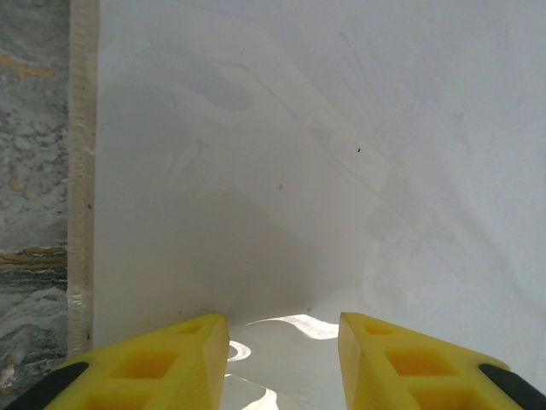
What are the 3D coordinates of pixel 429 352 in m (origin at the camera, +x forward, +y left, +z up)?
(0.068, -0.031, -0.030)

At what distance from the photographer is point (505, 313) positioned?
0.464ft

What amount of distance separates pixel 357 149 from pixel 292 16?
0.129ft

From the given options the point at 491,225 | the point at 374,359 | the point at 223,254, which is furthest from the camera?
the point at 491,225

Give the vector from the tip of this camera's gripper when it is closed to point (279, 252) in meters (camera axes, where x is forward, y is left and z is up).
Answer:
(0.001, 0.001, 0.022)

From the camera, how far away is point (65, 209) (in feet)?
0.240

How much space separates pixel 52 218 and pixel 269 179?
0.051 m

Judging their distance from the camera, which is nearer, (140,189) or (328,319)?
(140,189)

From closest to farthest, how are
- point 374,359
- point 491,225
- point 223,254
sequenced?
point 374,359, point 223,254, point 491,225

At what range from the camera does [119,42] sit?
7.1 cm

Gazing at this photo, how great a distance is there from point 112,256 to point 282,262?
0.144 ft

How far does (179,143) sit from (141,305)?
41mm

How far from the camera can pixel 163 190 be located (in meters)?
0.080

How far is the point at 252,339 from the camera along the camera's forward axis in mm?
95

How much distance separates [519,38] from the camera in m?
0.114

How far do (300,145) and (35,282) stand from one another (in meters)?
0.071

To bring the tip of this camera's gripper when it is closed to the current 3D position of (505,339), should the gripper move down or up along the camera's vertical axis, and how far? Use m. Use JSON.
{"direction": "down", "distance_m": 0.024}

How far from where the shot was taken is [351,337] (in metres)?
0.077

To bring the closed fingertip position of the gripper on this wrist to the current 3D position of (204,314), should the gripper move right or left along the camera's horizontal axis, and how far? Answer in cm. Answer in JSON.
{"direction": "left", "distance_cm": 2.1}

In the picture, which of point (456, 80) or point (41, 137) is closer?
point (41, 137)

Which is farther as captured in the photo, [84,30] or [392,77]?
[392,77]

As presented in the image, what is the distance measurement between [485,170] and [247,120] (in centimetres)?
9.0

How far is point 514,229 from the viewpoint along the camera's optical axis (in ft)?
0.436

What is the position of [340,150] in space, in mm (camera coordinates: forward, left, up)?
(95, -18, 16)

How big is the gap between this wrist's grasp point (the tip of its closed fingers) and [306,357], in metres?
0.019

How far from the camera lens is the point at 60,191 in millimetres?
72

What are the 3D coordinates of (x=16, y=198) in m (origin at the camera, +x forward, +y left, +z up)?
(0.069, 0.055, 0.001)
